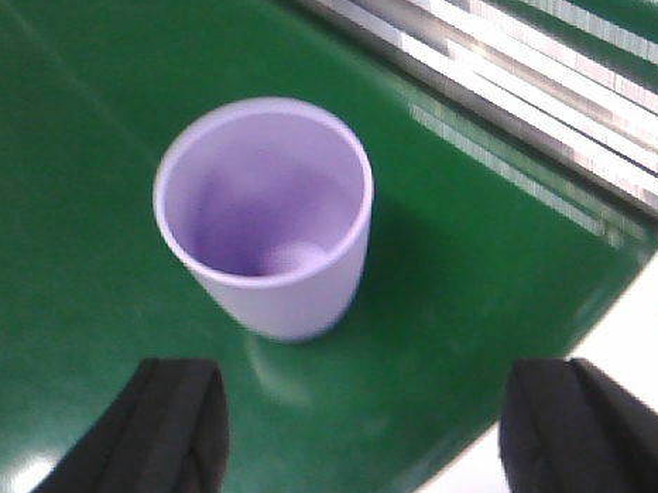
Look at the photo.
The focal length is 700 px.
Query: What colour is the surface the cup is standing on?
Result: The surface is dark green.
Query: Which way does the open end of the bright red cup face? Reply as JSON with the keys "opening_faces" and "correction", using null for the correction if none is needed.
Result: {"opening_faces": "up", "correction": "The cup is pale purple, not bright red."}
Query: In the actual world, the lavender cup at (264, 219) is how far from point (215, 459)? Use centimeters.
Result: 21.4
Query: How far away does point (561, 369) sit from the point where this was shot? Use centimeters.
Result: 10.5
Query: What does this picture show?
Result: A cup stands upright on a glossy surface beside shiny metal strips, with two dark gripper fingers at the bottom of the view.
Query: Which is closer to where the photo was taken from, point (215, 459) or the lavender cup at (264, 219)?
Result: point (215, 459)
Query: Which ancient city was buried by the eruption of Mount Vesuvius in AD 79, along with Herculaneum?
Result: Pompeii
